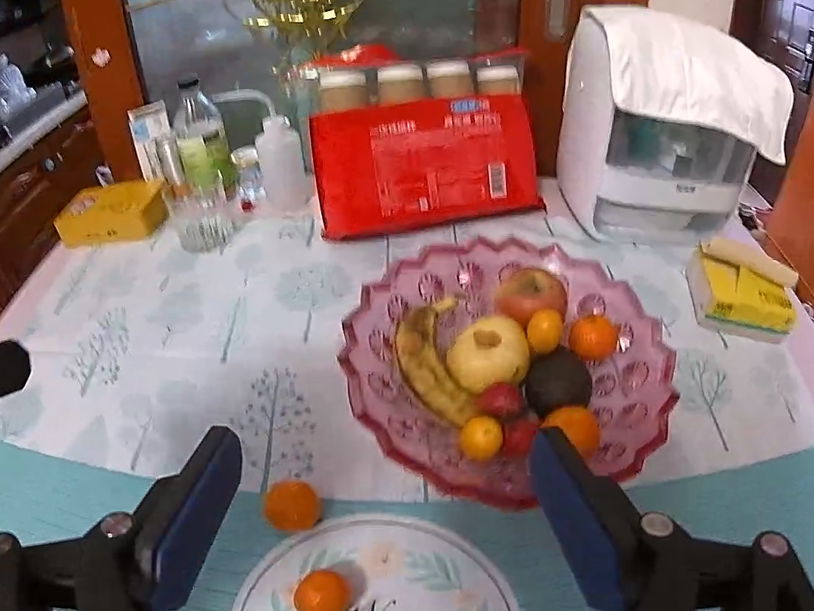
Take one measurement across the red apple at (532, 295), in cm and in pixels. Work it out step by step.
True size ≈ 6.5 cm
Edge pixels: (493, 305), (564, 288)
Size in the image = √((564 − 493)² + (305 − 288)²) = 73 px
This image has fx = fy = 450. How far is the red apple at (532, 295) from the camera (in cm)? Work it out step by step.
Distance from the camera = focal length × true size ÷ size in the image = 450 × 6.5 ÷ 73 = 40.1 cm
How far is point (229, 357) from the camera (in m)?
0.431
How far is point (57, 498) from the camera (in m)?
0.310
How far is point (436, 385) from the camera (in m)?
0.342
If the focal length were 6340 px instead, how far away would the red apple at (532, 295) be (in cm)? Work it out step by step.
Distance from the camera = focal length × true size ÷ size in the image = 6340 × 6.5 ÷ 73 = 564.5 cm
